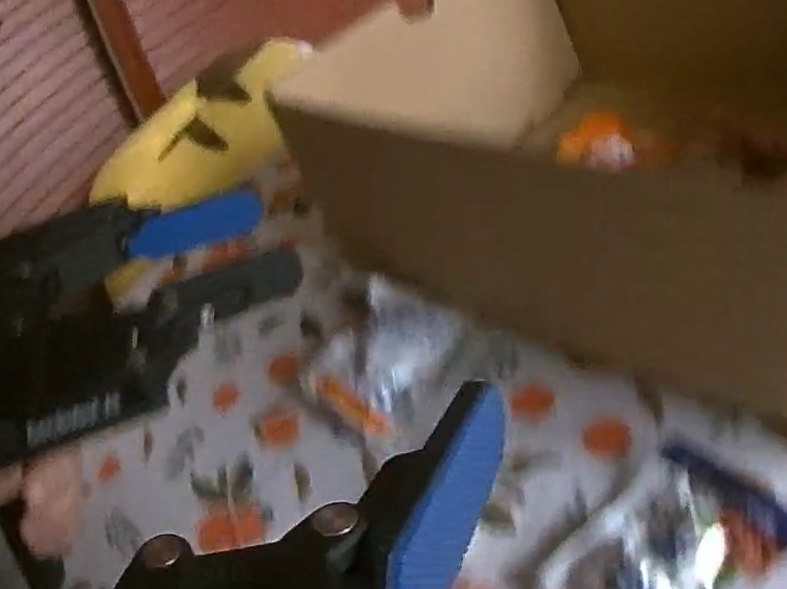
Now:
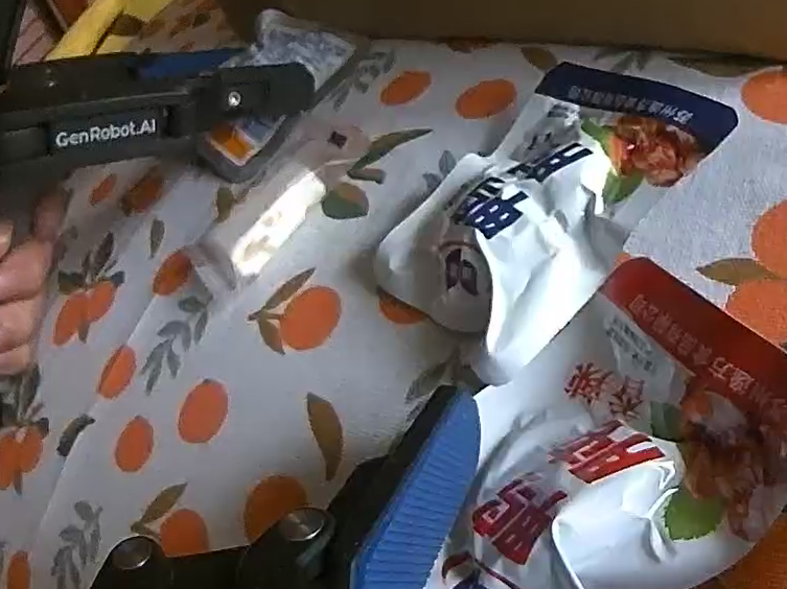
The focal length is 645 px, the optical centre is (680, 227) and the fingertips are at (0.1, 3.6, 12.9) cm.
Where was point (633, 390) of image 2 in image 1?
out of view
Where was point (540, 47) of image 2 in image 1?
[650, 384]
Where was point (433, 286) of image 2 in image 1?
out of view
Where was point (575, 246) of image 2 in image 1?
out of view
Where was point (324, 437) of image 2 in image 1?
out of view
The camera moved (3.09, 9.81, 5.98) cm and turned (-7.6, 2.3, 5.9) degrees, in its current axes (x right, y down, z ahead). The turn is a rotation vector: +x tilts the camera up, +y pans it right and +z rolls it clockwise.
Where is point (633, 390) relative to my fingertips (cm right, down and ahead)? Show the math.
In image 1: out of view, so can't triangulate
Estimated depth ~ 12.7 cm
Right of the camera = (x - centre x) * depth / focal length = (633 - 680) * 12.7 / 645 = -0.9 cm
Down from the camera = (y - centre y) * depth / focal length = (390 - 227) * 12.7 / 645 = 3.2 cm
Offset = (right, down, depth) - fingertips = (-0.9, 3.2, 12.7) - (0.1, 3.6, 12.9) = (-1.0, -0.4, -0.2) cm
Between the fingers? yes
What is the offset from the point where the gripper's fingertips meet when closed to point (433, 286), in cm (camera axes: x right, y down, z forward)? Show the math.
In image 1: out of view, so can't triangulate
Estimated depth ~ 14.7 cm
Right of the camera ~ -6.0 cm
Down from the camera ~ 1.4 cm
Offset = (right, down, depth) - fingertips = (-6.0, 1.4, 14.7) - (0.1, 3.6, 12.9) = (-6.1, -2.2, 1.8) cm
Between the fingers? no
